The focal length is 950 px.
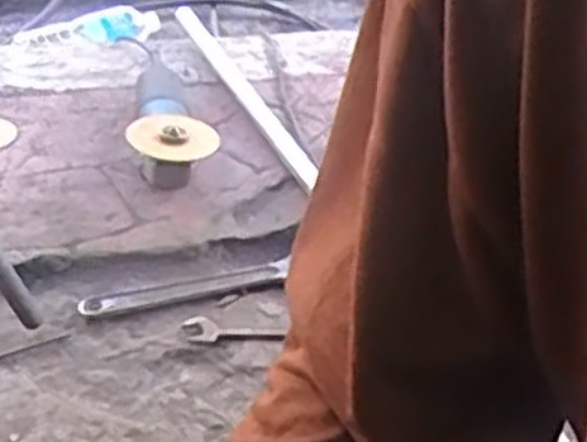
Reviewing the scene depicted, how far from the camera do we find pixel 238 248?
3.349ft

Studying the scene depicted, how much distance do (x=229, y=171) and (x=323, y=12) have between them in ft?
2.872

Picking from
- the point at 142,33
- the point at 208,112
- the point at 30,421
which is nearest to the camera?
the point at 30,421

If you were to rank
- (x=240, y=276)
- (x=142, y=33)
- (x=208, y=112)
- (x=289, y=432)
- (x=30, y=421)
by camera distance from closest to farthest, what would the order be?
(x=289, y=432) → (x=30, y=421) → (x=240, y=276) → (x=208, y=112) → (x=142, y=33)

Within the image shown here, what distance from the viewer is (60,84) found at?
127.1cm

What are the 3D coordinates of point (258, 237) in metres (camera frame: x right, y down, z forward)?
(-0.038, 0.018, 1.035)

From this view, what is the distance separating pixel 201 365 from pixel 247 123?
428mm

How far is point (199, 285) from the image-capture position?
38.55 inches

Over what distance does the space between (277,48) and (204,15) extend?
0.483 meters

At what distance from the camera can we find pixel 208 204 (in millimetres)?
1072

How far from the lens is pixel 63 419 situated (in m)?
0.826

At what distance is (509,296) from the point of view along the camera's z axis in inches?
11.94

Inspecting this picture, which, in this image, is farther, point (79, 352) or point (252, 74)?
point (252, 74)

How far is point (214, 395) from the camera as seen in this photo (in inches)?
33.87

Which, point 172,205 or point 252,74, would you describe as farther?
point 252,74

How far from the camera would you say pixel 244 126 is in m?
1.221

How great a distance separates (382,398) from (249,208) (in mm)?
739

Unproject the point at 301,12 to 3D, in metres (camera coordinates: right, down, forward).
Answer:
(0.016, -0.415, 1.892)

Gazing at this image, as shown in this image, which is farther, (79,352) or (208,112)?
(208,112)

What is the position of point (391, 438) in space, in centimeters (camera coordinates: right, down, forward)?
(3.5, 7.8, 33.9)

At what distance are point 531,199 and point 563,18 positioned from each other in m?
0.055

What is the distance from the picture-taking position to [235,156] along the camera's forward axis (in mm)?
1151

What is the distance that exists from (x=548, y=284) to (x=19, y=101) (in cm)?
104.4
